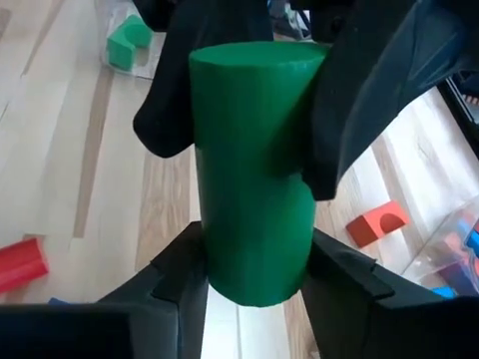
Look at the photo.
Would a 150 mm advance of the TCP along its approach vector fall short of the red cylinder at (5,268)? (yes/no)
No.
what depth is the green cylinder at (251,76) at
(in mm) No need to be exact.
56 mm.
What vertical offset, in the gripper frame, lies between the green cylinder at (251,76) and the gripper's approach axis? (in mm) No need to be exact.
53 mm up.
What horizontal-and-vertical displacement aligns the gripper with the red cylinder at (5,268)? (in mm) No need to be exact.
153 mm to the left and 72 mm down.
How far does the green cylinder at (251,76) sit to either side of the jaws? (in mm) No need to be exact.
6 mm to the left.
